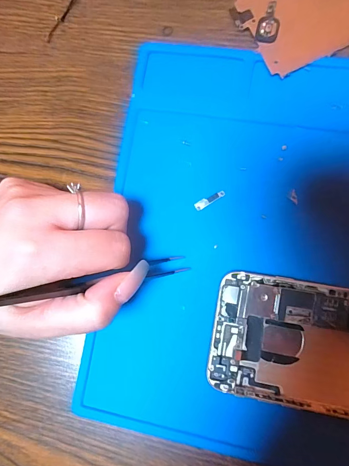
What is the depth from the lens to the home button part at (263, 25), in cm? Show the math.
Edges: (233, 21), (279, 21)
Real size parallel to the image plane ≈ 2.7 cm
Size in pixels = 279 − 233 = 46 px
Focal length ≈ 310 px
Depth = focal length × real size ÷ size in pixels = 310 × 2.7 ÷ 46 = 18.2 cm
